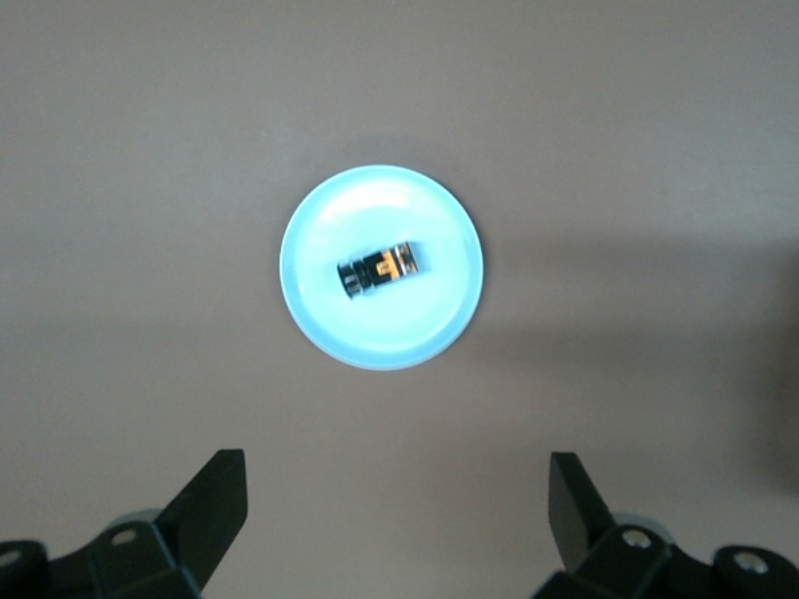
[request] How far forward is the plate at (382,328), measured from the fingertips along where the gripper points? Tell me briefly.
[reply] 32.3 centimeters forward.
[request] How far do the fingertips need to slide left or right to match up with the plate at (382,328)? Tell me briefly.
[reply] Roughly 3.5 centimeters to the left for the plate at (382,328).
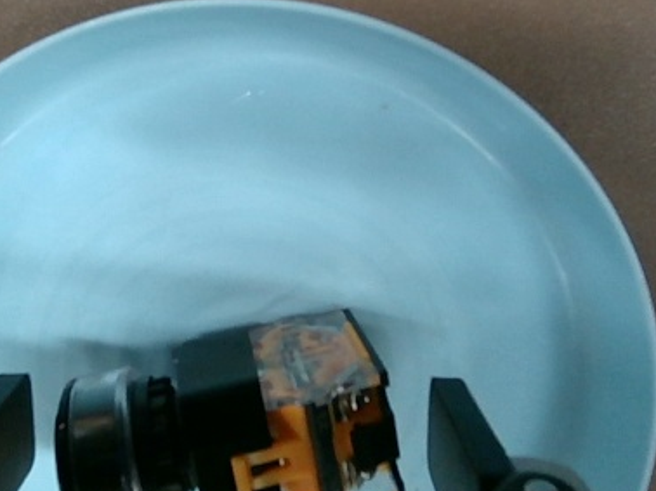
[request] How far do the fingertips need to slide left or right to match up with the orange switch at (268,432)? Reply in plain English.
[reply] Roughly 1.0 centimeters to the right for the orange switch at (268,432).
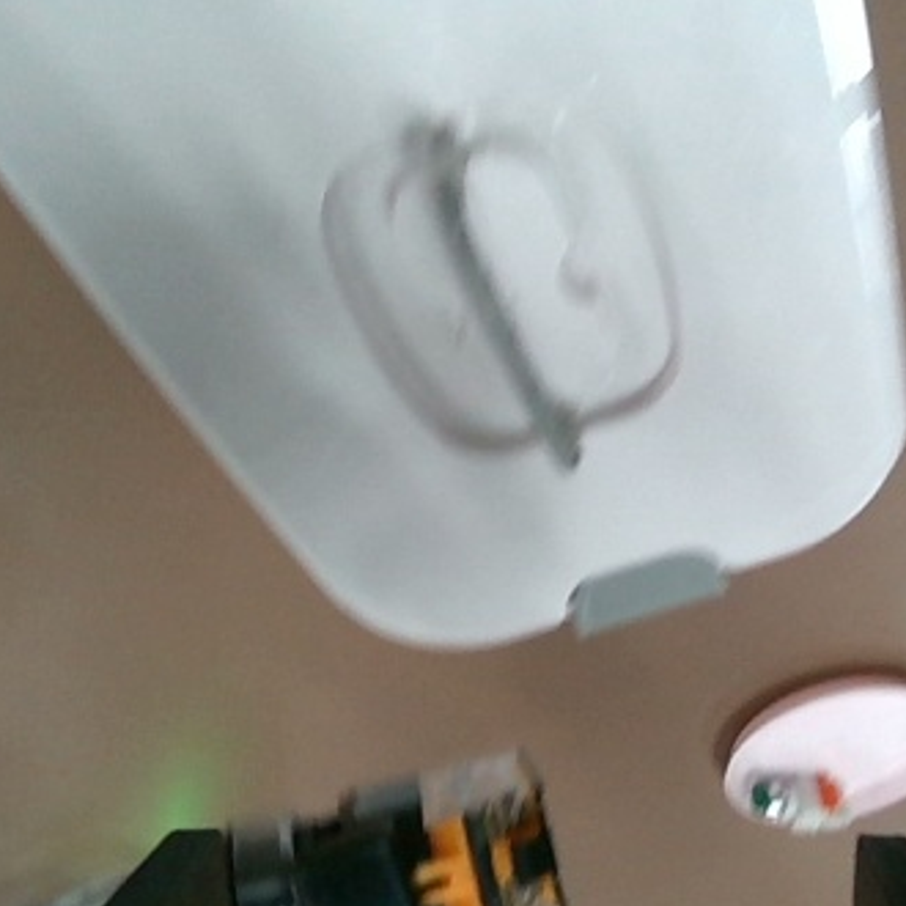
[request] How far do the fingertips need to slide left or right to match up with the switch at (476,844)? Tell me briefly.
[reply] Roughly 1.9 centimeters to the left for the switch at (476,844).
